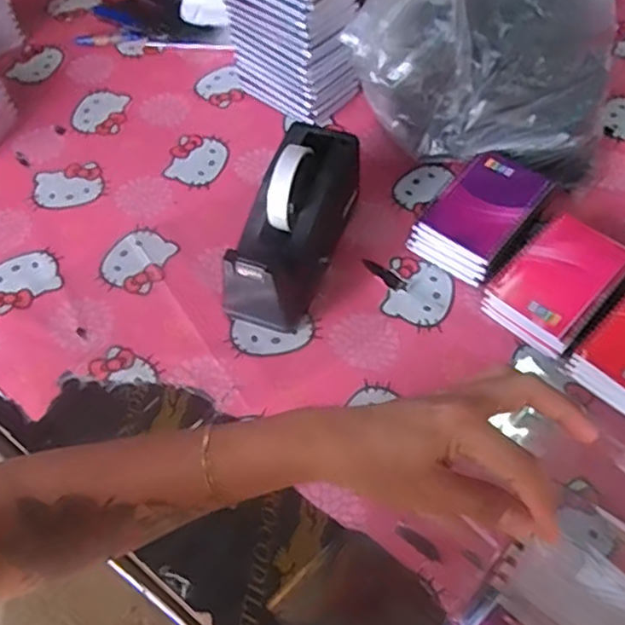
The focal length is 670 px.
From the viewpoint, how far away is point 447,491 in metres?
0.357

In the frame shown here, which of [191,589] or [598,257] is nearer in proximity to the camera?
[191,589]

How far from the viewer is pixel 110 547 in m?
0.387

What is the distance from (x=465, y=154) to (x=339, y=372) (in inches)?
11.60

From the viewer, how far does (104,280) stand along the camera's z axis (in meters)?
0.724

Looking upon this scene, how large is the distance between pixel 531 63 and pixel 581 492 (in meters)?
0.429

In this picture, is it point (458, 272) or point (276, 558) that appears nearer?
point (276, 558)

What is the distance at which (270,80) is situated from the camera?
844 millimetres

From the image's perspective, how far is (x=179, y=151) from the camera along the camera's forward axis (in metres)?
0.830

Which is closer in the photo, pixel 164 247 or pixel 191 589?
pixel 191 589

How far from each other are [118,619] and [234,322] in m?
0.976

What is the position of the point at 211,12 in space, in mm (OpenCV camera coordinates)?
(-137, -404, 901)

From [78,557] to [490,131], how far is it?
586 millimetres

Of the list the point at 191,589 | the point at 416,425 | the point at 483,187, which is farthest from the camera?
the point at 483,187

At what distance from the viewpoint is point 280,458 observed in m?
0.379

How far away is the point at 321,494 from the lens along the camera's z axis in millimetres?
578

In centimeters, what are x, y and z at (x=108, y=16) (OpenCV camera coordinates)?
(-30.9, -44.8, 101.3)

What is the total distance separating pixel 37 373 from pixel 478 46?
0.558 metres

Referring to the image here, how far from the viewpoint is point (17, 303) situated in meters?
0.710

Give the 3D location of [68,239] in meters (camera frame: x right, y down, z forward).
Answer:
(-0.276, -0.083, 0.758)

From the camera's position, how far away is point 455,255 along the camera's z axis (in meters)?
0.678

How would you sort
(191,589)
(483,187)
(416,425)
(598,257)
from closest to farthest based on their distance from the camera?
(416,425) → (191,589) → (598,257) → (483,187)

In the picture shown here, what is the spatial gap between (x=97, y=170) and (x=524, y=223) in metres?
0.507
